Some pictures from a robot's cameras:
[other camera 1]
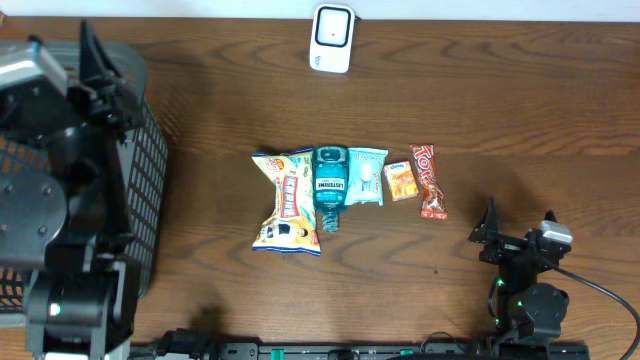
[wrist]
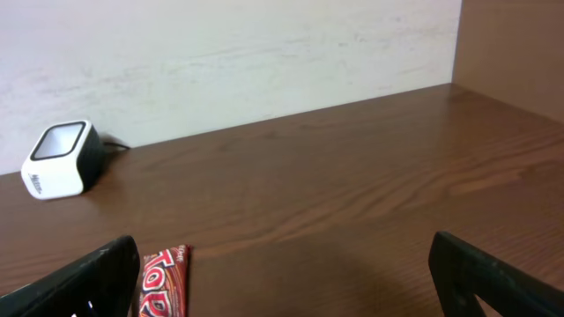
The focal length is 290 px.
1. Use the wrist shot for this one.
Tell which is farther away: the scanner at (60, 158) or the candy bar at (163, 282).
The scanner
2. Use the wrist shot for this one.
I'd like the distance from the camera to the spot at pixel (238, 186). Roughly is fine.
41 cm
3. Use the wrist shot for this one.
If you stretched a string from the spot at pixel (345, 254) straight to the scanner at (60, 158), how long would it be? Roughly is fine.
44 cm
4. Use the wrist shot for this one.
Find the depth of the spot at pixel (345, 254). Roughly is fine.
29 cm
